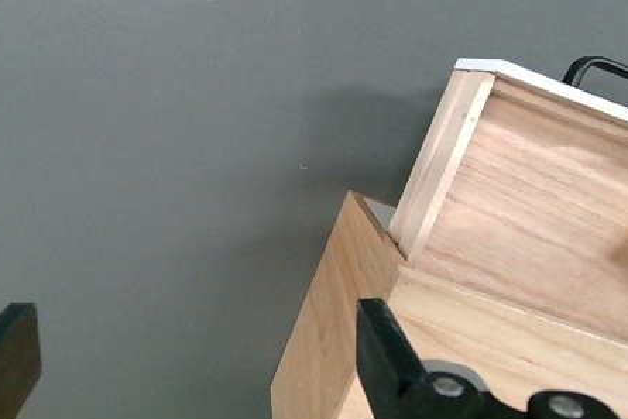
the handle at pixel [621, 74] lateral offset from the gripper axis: Right by 32.4 cm
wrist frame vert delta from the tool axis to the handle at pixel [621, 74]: Up by 8.3 cm
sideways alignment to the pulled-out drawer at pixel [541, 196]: Right by 28.2 cm
